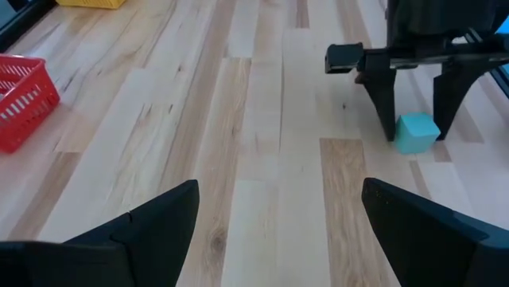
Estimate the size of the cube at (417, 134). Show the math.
Real size ≈ 4.1 cm
Opposite edges: (417, 112), (417, 152)
Apparent size = 152 − 112 = 40 px
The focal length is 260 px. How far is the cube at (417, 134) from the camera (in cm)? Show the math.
Depth = focal length × real size ÷ apparent size = 260 × 4.1 ÷ 40 = 26.6 cm
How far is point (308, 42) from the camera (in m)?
0.40
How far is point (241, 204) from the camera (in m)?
0.25
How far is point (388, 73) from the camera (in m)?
0.26
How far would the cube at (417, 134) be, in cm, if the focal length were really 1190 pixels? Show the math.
Depth = focal length × real size ÷ apparent size = 1190 × 4.1 ÷ 40 = 122.0 cm
